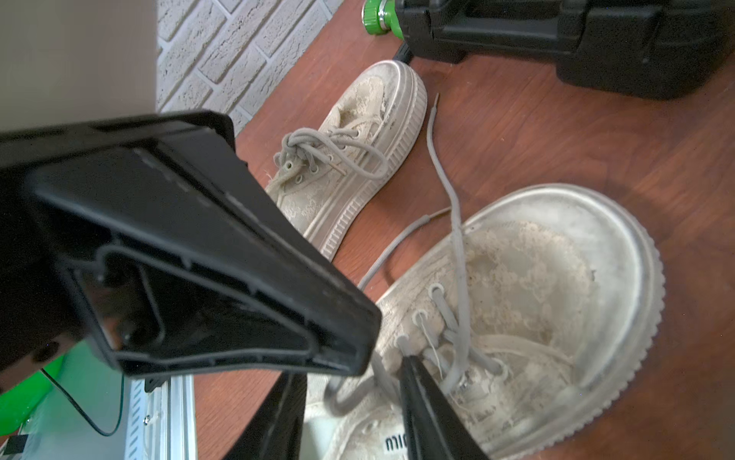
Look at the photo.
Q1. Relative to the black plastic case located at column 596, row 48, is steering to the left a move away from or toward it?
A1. away from

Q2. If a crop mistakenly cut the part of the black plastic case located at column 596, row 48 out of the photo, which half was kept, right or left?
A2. left

